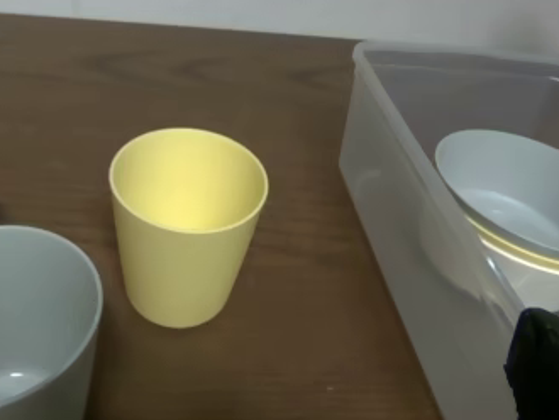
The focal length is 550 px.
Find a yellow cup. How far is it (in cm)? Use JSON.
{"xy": [188, 180], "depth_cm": 30.2}
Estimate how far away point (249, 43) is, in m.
0.592
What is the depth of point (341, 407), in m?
0.267
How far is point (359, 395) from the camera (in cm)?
27.5
